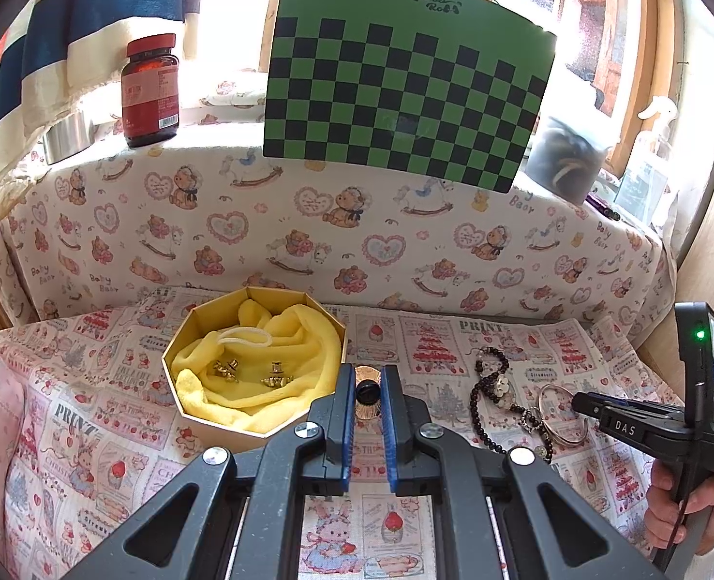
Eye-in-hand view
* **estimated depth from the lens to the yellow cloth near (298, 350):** 20 cm.
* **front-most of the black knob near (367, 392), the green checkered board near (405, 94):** The black knob.
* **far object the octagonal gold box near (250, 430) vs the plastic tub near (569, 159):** The plastic tub.
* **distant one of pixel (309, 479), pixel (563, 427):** Pixel (563, 427).
